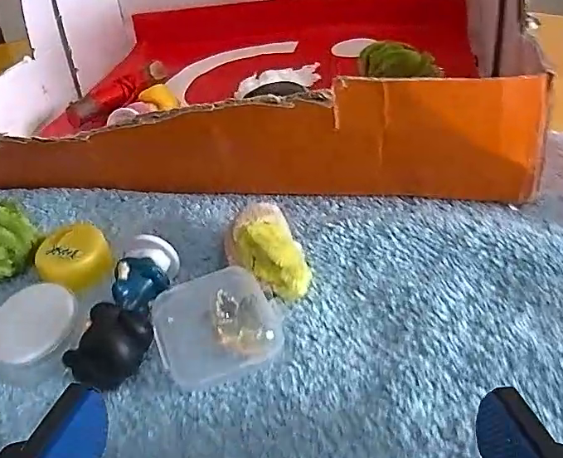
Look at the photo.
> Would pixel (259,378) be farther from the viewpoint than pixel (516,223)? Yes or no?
no
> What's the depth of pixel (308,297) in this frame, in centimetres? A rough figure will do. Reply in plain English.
About 16 centimeters from the camera.
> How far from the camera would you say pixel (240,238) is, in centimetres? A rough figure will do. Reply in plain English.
It's roughly 17 centimeters from the lens.
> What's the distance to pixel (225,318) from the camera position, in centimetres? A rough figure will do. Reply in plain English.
I'd say 14 centimeters.
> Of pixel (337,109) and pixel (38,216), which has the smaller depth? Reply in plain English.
pixel (337,109)
